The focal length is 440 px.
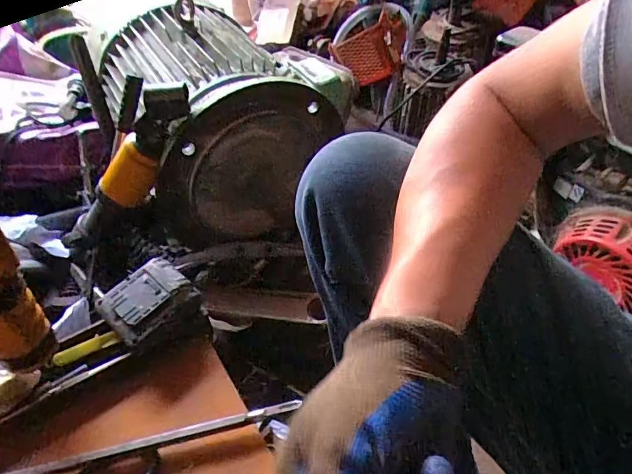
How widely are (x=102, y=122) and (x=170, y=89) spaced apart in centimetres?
34.6

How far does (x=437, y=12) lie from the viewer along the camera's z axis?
1.151 m

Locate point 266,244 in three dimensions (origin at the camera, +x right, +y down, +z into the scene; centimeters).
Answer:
(-8.9, 1.3, 79.3)

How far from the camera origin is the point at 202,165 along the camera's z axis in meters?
0.693

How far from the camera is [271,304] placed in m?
0.668

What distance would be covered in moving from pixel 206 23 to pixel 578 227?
0.740 meters

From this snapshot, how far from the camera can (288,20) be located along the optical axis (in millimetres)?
1361

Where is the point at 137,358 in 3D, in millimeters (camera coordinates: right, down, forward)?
(-202, 138, 503)

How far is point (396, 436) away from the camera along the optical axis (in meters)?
0.193

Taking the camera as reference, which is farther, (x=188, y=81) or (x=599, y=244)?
(x=188, y=81)

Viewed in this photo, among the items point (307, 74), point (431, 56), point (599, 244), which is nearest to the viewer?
point (599, 244)

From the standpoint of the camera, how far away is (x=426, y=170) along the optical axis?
1.010 feet

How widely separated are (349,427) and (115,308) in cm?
38.7

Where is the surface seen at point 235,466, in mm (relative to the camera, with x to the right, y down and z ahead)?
(-80, 226, 438)

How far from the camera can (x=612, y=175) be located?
64.2cm

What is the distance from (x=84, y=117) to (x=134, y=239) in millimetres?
293

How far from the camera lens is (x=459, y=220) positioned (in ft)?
0.910

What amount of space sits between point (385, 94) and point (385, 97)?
0.010m

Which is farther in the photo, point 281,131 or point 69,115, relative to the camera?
point 69,115

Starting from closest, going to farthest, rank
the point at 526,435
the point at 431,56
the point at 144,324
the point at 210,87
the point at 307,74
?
1. the point at 526,435
2. the point at 144,324
3. the point at 210,87
4. the point at 307,74
5. the point at 431,56

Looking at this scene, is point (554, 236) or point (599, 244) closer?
point (599, 244)

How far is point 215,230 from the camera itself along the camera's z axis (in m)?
0.792

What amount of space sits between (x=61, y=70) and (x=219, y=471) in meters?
1.029
